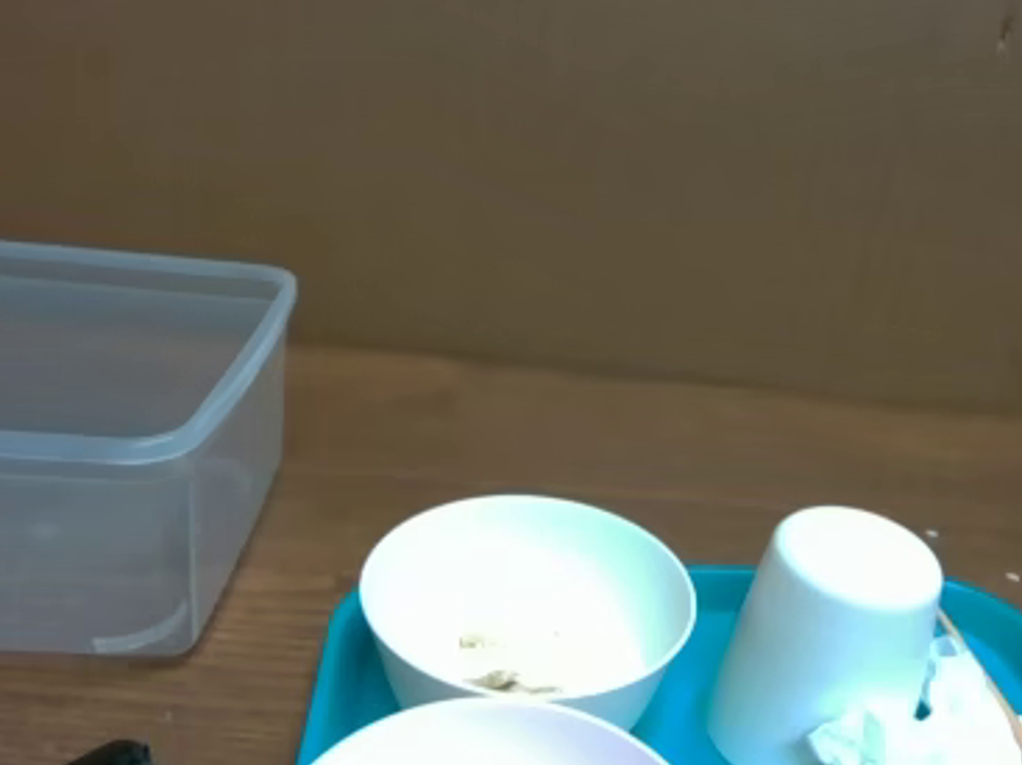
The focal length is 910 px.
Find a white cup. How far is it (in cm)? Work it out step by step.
Pixel: (828, 652)
Edge pixels: (738, 621), (920, 689)
Apparent size = sqrt((920 - 738)^2 + (689 - 621)^2) = 194 px
Actual size ≈ 6.3 cm
Depth = focal length * actual size / apparent size = 910 * 6.3 / 194 = 29.6 cm
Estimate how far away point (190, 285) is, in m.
0.41
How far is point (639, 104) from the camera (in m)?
0.54
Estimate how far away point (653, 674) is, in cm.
28.4
